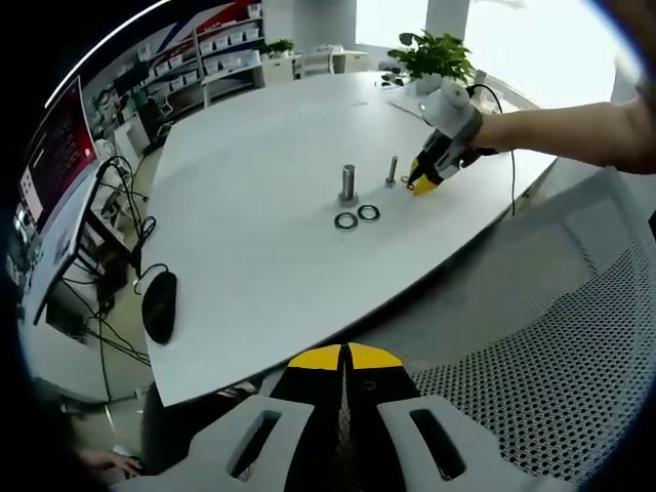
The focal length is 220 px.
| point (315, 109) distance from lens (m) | 0.598 |
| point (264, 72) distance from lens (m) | 2.072 |
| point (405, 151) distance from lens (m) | 0.447 |
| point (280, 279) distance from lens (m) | 0.274 |
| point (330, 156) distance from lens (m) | 0.427 |
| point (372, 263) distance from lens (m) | 0.287 |
